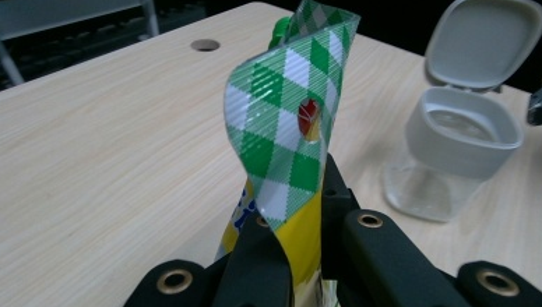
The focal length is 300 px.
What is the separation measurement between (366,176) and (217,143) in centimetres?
17.0

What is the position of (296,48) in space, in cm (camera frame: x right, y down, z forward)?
(0.5, -2.0, 5.8)

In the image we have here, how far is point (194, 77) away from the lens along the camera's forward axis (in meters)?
0.443

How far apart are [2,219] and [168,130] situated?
0.169 m

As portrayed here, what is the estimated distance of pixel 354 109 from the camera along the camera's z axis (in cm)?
41.6

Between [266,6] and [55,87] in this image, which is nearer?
[55,87]

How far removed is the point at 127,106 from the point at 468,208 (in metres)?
0.407

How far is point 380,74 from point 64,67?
1.797 metres

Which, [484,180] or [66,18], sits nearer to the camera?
[484,180]

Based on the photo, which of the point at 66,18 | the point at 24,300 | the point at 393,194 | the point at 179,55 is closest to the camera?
the point at 24,300

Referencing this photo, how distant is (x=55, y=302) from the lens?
0.215 m

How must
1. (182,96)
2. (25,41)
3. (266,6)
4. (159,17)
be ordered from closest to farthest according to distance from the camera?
(182,96) → (266,6) → (25,41) → (159,17)

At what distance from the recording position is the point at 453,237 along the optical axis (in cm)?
28.0

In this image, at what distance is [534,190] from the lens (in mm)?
334

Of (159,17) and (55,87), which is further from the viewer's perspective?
(159,17)

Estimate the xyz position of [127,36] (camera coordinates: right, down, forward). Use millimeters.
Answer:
(-958, -781, 2011)

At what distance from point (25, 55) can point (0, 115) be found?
1.846 meters

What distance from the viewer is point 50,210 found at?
267mm

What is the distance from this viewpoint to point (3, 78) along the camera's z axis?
1.564m

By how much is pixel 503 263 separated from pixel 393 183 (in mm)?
114

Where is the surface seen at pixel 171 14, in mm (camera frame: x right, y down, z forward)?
(-770, -1073, 2318)

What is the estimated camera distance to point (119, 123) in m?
0.358

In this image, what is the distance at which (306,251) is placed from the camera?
0.220 ft
